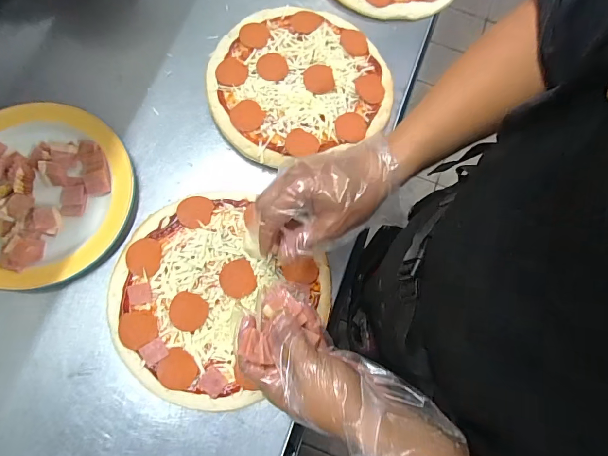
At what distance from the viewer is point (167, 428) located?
1.426ft

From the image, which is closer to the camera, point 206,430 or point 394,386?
point 394,386

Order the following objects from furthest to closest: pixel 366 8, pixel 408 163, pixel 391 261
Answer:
pixel 366 8
pixel 391 261
pixel 408 163

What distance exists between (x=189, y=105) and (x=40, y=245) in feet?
0.878

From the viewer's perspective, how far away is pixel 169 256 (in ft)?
1.504

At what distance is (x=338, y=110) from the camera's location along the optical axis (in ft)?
1.767

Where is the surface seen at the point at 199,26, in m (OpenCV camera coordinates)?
(-0.160, -0.307, 0.570)

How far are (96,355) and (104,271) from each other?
0.101 m

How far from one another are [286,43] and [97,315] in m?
0.453

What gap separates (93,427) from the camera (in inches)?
16.84

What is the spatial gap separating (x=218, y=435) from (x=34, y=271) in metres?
0.297

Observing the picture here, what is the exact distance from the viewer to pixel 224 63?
53.2 centimetres

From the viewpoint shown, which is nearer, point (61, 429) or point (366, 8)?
point (61, 429)

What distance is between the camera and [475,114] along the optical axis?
35.5cm

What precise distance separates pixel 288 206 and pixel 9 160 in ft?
1.309

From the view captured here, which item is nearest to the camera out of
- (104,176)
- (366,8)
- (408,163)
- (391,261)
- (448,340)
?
(448,340)

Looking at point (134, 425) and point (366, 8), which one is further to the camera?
point (366, 8)

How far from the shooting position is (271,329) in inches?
13.37

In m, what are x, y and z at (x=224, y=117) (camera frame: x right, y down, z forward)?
(-0.108, -0.150, 0.511)

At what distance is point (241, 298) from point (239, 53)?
0.347 metres

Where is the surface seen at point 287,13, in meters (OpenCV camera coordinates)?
(-0.025, -0.325, 0.576)

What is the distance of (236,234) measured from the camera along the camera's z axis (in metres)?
0.478

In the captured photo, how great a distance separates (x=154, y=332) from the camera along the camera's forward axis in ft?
1.434
